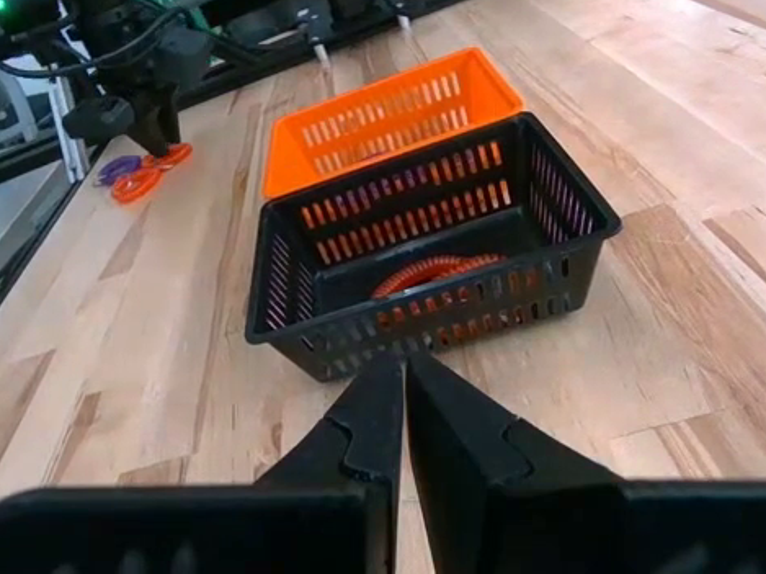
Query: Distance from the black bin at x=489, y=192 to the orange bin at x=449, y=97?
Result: About 11.3 cm.
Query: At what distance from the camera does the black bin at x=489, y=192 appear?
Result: About 29.7 cm.
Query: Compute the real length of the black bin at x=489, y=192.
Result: About 15.3 cm.
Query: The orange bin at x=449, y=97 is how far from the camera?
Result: About 37.6 cm.
